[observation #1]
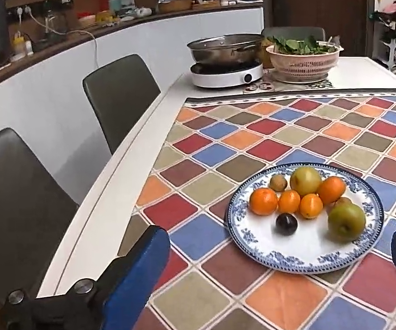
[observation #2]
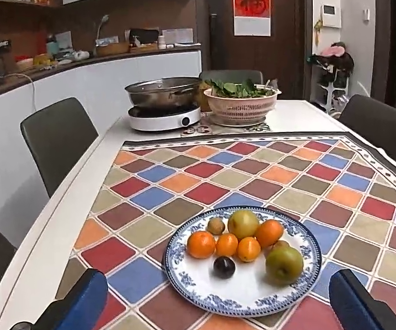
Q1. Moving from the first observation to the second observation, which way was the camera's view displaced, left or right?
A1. Right

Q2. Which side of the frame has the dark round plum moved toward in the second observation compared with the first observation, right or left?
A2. Left

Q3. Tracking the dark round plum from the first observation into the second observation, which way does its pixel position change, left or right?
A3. Left

